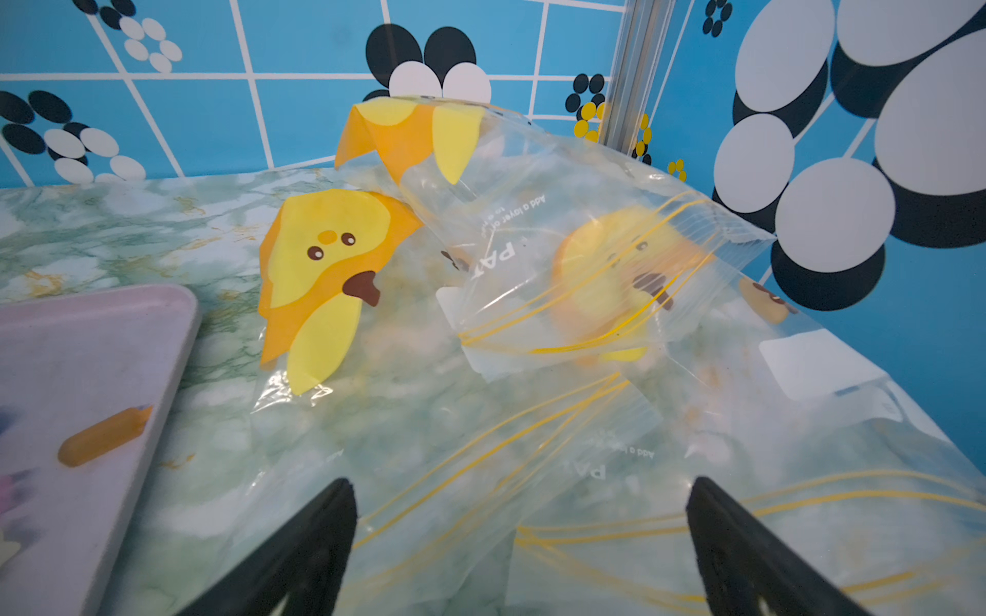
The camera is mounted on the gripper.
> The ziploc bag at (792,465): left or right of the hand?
For the ziploc bag at (792,465), it's right.
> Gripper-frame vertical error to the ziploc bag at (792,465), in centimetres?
You'd move 7.0 cm down.
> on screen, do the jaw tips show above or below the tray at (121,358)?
In the shot, the jaw tips are below the tray at (121,358).
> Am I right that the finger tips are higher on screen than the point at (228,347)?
No.
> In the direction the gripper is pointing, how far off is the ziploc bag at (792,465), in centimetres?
6.8 cm or so.
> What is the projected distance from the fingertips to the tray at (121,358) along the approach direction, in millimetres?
90 mm ahead.
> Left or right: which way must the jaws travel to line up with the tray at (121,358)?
Looks like left.
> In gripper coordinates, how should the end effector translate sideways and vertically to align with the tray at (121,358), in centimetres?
Shift 21.4 cm left and 2.1 cm down.
